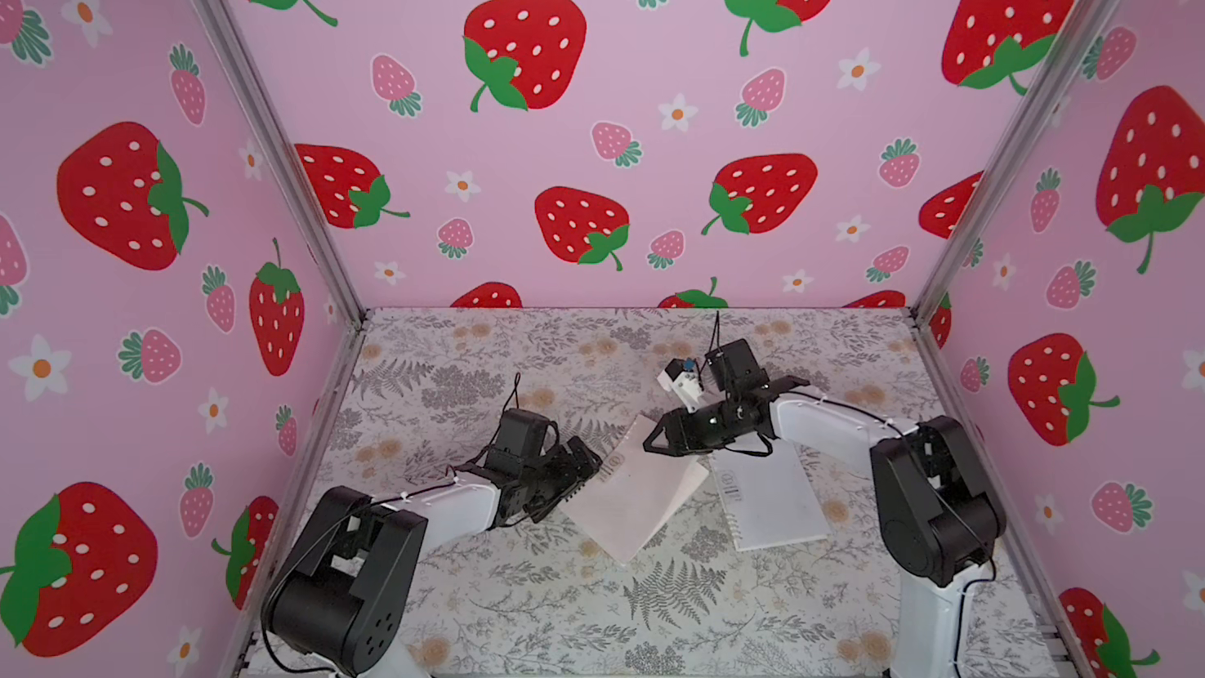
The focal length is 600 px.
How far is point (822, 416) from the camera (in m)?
0.654
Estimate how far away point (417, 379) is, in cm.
112.9
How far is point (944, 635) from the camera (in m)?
0.591
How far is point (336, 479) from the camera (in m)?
0.993
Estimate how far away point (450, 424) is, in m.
1.068
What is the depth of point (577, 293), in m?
1.240
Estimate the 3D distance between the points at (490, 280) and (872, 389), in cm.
77.2
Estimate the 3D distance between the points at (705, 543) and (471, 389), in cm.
50.5
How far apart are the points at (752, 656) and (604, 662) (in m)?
0.204
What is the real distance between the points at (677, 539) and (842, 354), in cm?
51.6
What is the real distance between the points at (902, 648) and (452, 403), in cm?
79.0
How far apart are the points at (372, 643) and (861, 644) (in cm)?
66.8
